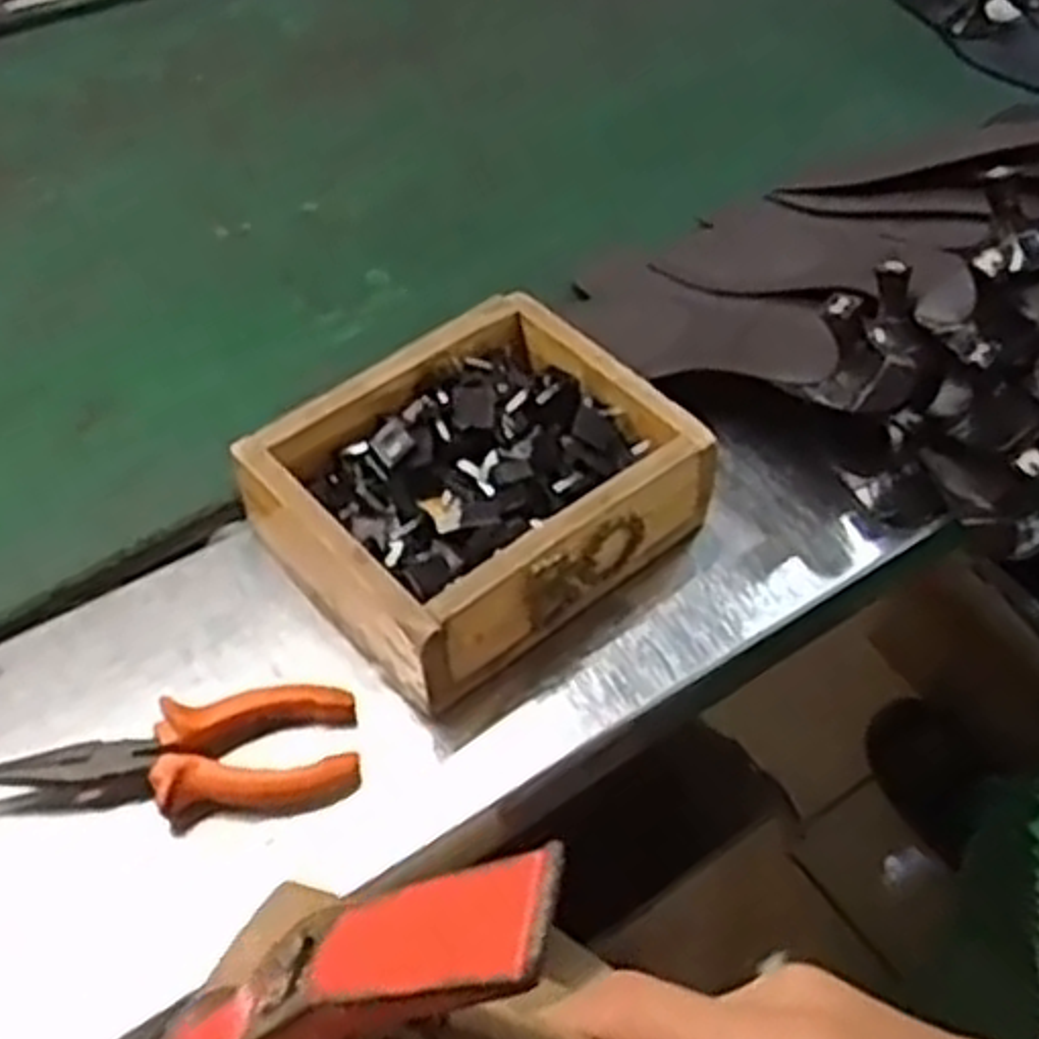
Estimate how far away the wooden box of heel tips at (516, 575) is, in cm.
60.5
